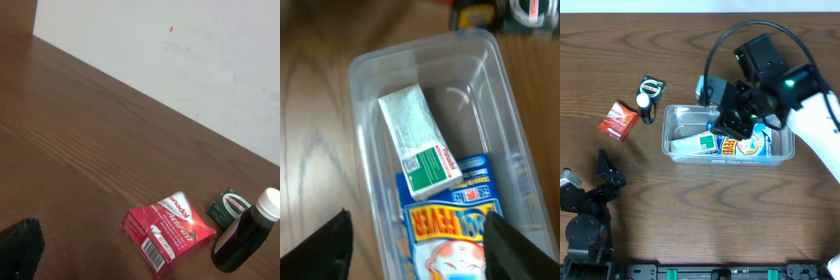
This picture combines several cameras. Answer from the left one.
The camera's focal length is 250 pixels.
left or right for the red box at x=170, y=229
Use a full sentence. To grasp the red box at x=170, y=229, the jaws have to slide right.
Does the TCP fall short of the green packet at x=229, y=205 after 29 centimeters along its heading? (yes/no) no
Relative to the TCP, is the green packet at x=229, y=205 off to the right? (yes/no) yes
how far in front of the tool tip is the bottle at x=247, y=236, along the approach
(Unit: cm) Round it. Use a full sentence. To be level with the bottle at x=247, y=236, the gripper must still advance 13 centimeters.
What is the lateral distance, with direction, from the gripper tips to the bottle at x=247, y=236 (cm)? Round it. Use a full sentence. The left/right displacement of the bottle at x=247, y=236 relative to the tool tip is 10 centimeters right.
